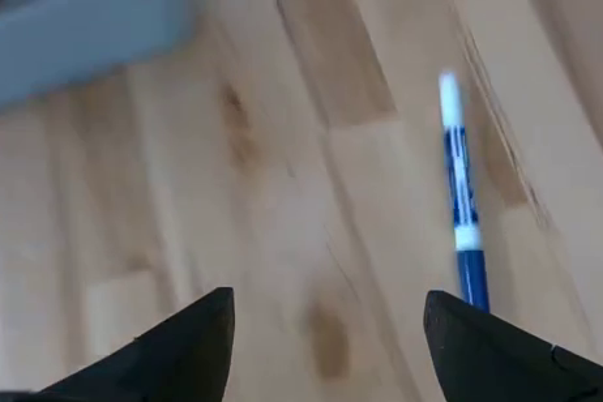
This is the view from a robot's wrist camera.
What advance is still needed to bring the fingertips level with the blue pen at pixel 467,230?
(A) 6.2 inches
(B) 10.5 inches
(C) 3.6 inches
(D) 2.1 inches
(C) 3.6 inches
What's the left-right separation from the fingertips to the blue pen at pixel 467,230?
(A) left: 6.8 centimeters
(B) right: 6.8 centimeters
(B) right: 6.8 centimeters
